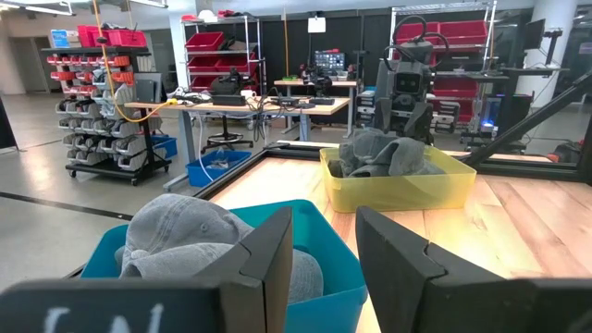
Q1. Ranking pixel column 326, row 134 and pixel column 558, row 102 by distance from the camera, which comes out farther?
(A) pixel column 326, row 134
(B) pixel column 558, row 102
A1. A

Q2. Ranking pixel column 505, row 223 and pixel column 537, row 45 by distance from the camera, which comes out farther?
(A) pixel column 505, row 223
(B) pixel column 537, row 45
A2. B

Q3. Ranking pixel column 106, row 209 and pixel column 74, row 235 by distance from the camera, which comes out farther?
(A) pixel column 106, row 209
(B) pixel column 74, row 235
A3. A

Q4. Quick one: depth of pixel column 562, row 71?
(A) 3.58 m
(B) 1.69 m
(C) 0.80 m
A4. A

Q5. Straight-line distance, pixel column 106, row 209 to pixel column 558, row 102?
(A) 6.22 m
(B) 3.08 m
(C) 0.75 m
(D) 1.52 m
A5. B

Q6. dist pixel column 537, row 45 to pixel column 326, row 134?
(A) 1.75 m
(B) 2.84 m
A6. B

